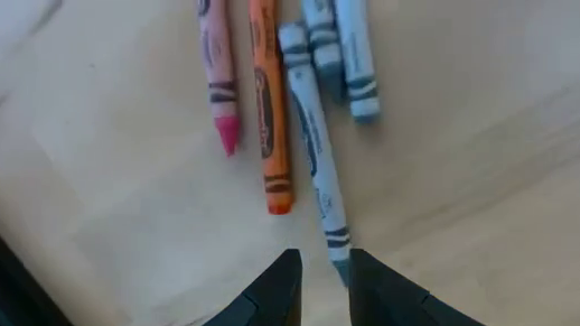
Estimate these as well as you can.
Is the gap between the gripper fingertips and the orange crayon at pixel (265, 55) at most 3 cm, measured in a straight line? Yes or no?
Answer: No.
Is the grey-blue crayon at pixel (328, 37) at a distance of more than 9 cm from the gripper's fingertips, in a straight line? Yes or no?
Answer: No.
